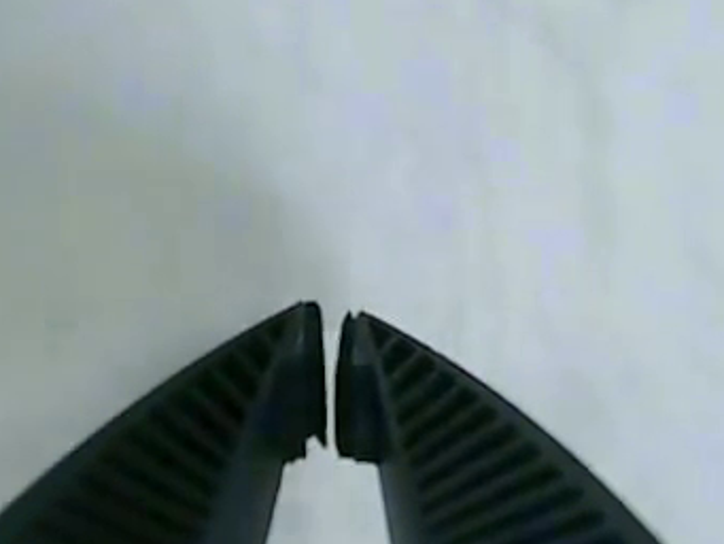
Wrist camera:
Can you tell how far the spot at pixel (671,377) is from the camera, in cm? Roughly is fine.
Roughly 14 cm.
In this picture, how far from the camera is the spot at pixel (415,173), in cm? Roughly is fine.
Roughly 13 cm.
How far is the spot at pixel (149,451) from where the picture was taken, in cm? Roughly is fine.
Roughly 10 cm.
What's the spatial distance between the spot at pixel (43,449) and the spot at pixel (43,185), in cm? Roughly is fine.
Roughly 4 cm.
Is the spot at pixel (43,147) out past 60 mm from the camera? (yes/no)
Yes.
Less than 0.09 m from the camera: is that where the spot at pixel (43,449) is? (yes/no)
No.
